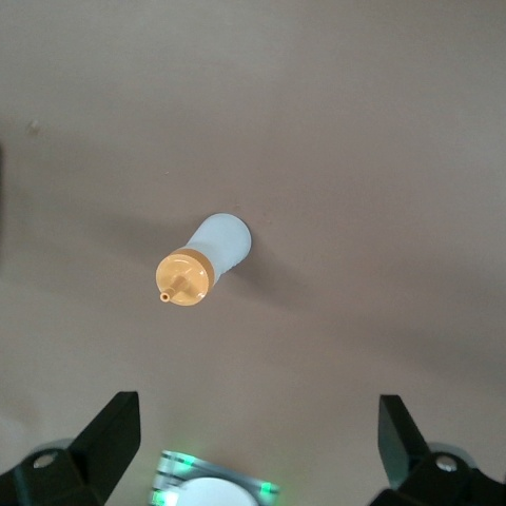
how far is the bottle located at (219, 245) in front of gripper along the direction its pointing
0.278 meters
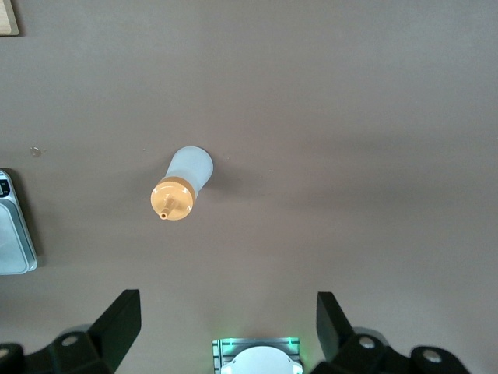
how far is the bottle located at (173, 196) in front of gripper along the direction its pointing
0.210 meters
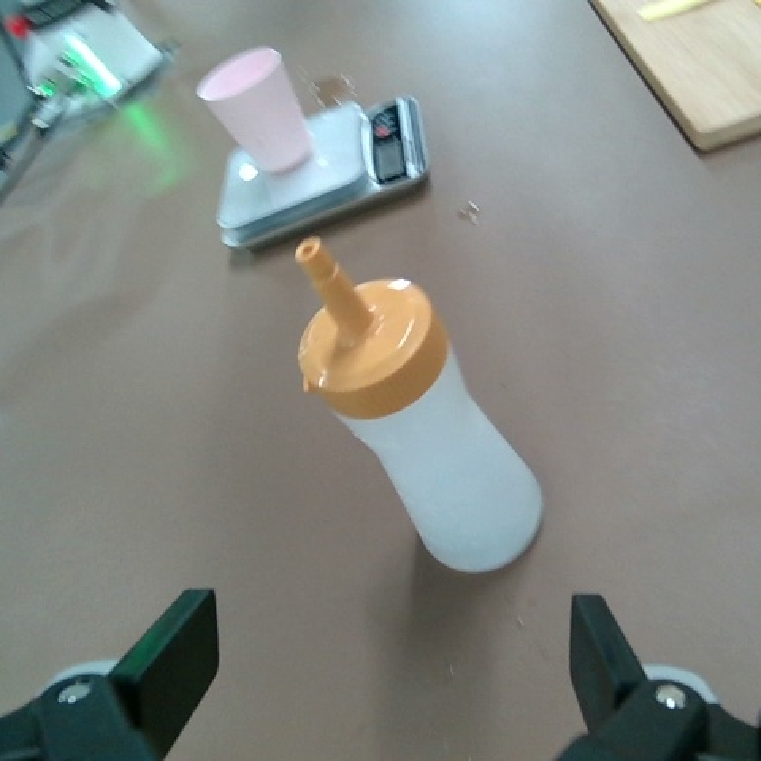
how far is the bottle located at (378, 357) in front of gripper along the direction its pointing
0.050 meters
